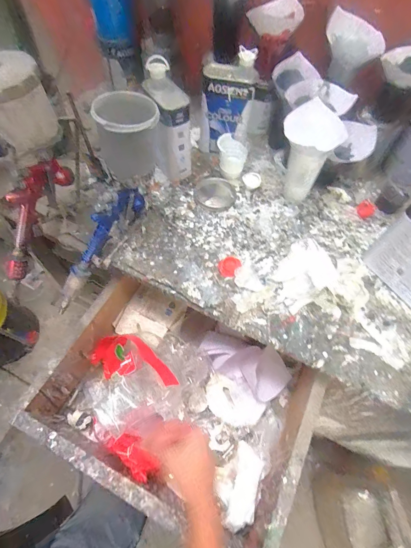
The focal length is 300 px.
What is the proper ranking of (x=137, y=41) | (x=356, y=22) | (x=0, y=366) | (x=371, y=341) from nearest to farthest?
(x=371, y=341) → (x=356, y=22) → (x=137, y=41) → (x=0, y=366)

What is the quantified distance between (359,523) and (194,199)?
3.212 feet

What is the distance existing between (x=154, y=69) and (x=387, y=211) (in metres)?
0.584

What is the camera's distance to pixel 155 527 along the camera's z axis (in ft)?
3.577

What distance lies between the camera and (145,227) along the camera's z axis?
2.116ft

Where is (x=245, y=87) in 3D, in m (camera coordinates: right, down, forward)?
(0.084, -0.389, 0.629)

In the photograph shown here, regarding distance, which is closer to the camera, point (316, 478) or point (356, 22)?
point (356, 22)

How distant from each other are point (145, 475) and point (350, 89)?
85.5 cm

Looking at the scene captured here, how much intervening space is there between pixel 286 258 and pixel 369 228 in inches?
8.69

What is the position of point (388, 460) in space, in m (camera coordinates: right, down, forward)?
(0.525, 0.534, 0.862)

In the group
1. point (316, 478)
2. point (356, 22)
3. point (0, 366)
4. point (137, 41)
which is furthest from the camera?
point (0, 366)

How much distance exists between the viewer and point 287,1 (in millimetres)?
653

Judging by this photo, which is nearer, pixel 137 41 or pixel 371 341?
pixel 371 341

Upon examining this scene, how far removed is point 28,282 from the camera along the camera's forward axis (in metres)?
1.436

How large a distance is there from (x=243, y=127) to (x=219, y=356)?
533 mm

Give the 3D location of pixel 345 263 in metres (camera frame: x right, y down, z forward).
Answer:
(0.281, -0.022, 0.604)

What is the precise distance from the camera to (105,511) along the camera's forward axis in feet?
1.739

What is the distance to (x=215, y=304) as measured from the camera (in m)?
0.568

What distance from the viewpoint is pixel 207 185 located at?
715mm

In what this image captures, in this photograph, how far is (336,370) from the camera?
525 millimetres

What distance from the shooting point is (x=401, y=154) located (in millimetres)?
706

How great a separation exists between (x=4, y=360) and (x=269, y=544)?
1.190 metres

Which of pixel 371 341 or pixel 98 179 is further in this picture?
pixel 98 179
